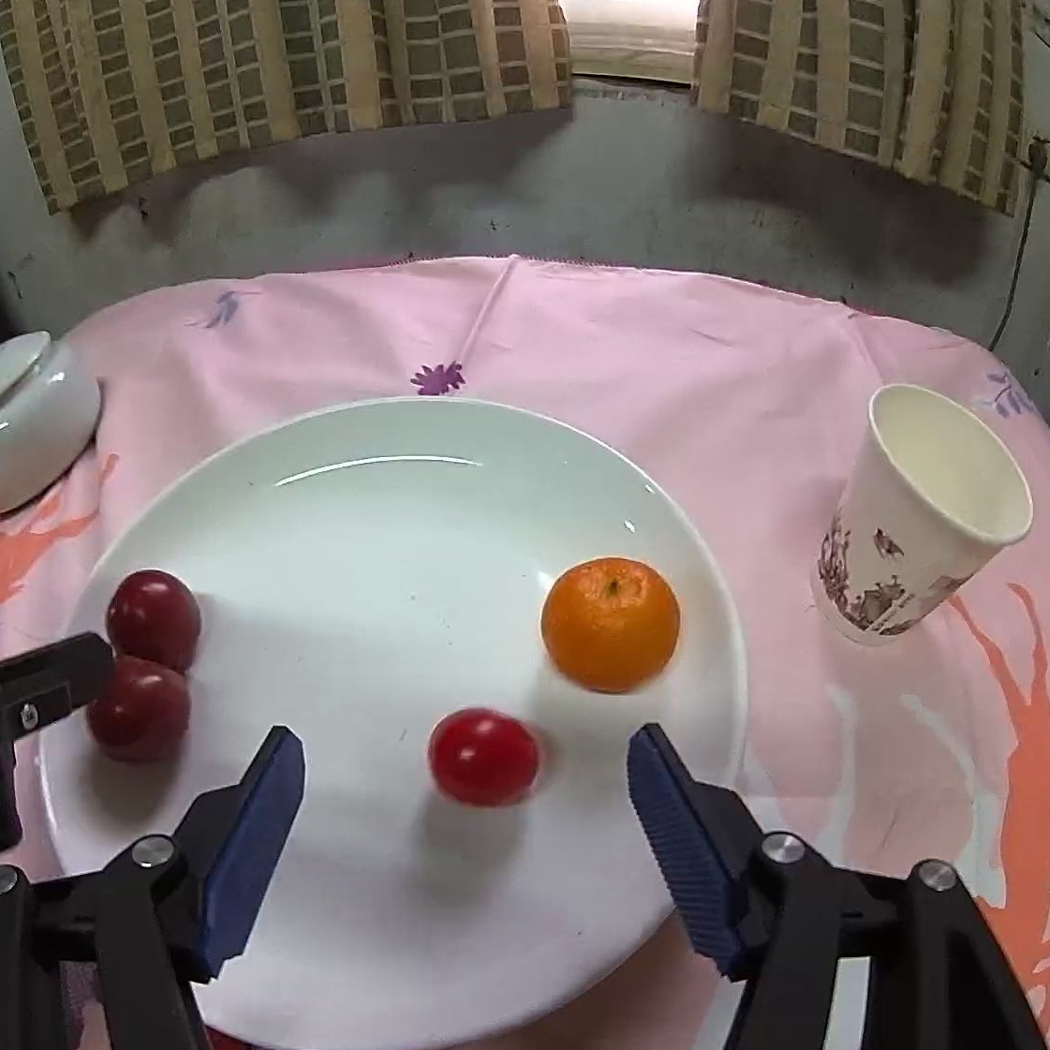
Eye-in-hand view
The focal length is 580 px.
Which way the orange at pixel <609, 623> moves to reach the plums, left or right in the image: left.
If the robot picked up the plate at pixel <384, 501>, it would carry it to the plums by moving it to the left in the frame.
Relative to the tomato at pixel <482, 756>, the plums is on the left in the image.
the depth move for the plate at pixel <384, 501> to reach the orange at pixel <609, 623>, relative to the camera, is closer
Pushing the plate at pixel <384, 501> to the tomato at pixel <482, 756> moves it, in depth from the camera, closer
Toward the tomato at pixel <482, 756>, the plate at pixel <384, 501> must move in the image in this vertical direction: down.
